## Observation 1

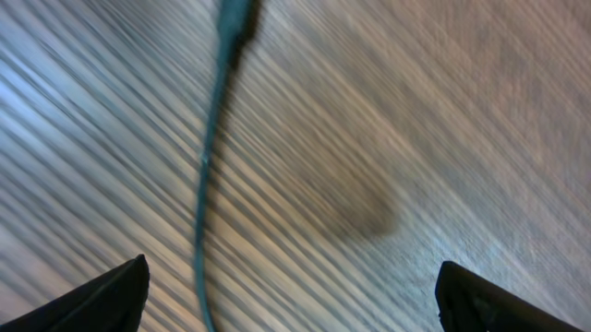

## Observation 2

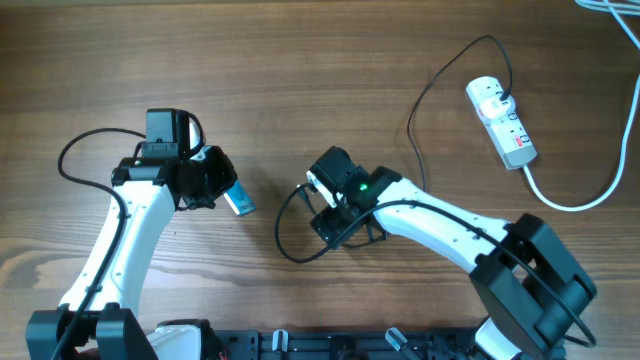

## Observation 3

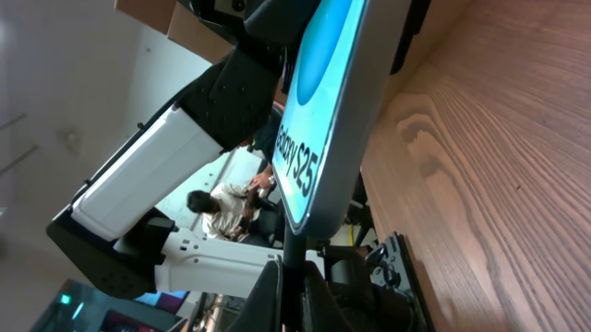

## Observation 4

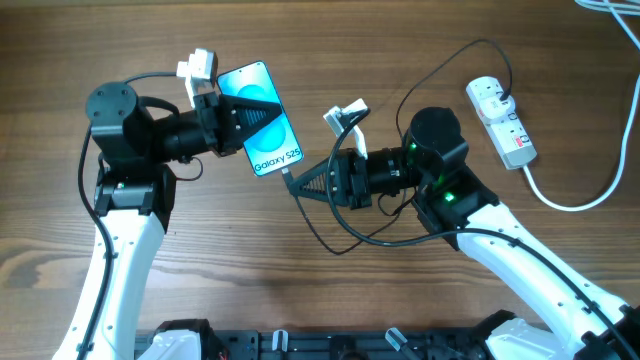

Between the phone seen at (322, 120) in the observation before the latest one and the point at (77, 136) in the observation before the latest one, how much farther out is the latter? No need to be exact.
about 2675mm
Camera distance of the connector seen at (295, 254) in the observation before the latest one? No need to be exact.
about 89mm
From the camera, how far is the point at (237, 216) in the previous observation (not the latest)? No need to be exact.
about 2547mm
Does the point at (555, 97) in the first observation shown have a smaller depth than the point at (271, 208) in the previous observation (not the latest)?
yes
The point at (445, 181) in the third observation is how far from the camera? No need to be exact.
about 491mm
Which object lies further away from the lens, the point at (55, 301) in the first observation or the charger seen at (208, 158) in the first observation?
the charger seen at (208, 158) in the first observation
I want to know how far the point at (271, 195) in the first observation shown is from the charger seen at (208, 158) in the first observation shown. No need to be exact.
about 28mm
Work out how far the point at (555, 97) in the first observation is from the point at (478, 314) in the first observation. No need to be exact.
about 81mm
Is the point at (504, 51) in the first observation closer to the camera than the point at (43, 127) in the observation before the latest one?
yes
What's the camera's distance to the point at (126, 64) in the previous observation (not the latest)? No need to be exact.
about 2472mm
